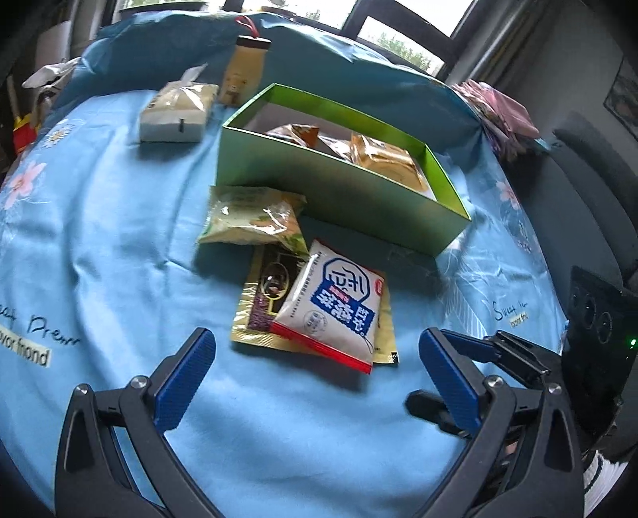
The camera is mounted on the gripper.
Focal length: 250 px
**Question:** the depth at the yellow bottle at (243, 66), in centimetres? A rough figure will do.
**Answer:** approximately 30 centimetres

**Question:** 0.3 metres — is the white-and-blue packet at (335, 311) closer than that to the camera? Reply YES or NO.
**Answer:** YES

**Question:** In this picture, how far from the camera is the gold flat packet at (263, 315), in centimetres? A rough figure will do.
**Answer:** approximately 16 centimetres

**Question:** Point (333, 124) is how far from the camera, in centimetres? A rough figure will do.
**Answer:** approximately 34 centimetres

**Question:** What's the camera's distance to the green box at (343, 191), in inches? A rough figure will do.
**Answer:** approximately 9 inches

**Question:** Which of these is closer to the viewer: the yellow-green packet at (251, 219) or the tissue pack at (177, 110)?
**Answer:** the yellow-green packet

